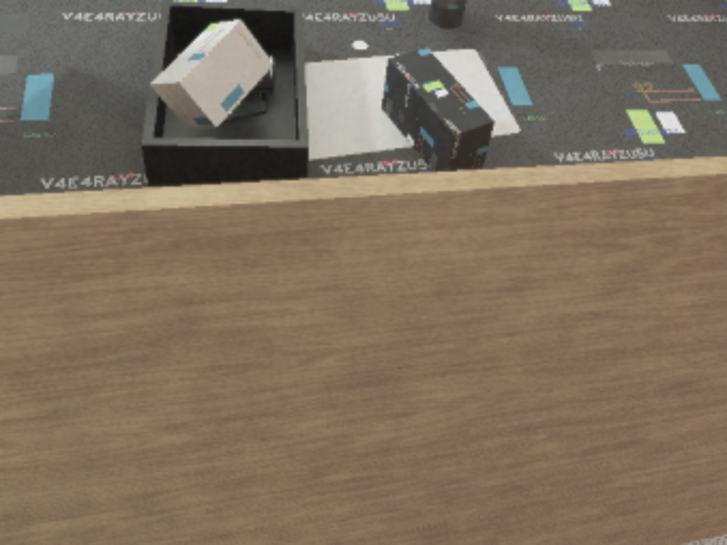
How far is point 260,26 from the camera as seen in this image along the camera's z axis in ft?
4.12

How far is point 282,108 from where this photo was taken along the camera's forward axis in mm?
1213

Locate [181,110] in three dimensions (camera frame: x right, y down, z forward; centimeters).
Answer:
(-23.4, -21.2, 110.3)

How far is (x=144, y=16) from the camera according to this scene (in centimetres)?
131.6

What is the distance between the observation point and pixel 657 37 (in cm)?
142.0

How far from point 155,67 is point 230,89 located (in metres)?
0.12

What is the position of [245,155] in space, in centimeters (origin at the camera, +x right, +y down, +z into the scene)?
(-14.8, -15.0, 107.3)

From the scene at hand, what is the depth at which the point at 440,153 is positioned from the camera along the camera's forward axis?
3.683 feet

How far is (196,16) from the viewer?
1236 mm

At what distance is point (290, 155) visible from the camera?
1079 mm

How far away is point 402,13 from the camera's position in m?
1.39

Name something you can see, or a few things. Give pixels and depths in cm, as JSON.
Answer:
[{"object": "box", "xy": [213, 76], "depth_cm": 107.6}]
